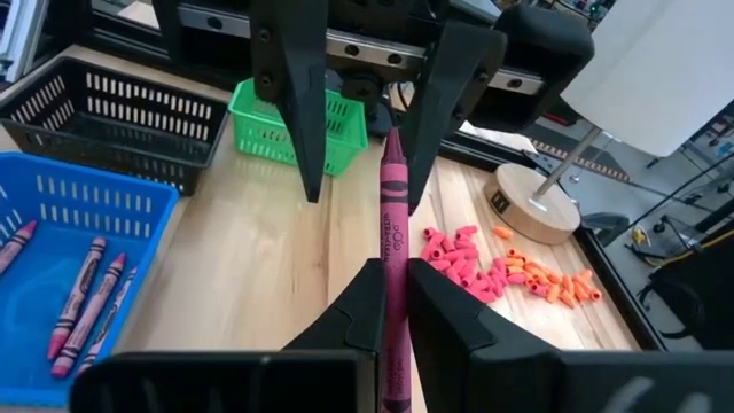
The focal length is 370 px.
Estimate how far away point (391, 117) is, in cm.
56.2
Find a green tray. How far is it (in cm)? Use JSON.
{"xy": [260, 132], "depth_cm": 40.3}
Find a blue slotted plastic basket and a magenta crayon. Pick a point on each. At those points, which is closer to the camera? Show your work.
Blue slotted plastic basket: at (87, 202), depth ~ 27.4 cm
Magenta crayon: at (75, 343), depth ~ 22.7 cm
Depths: 22.7 < 27.4
Closer: magenta crayon
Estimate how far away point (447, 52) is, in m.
0.150
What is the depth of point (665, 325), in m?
1.850
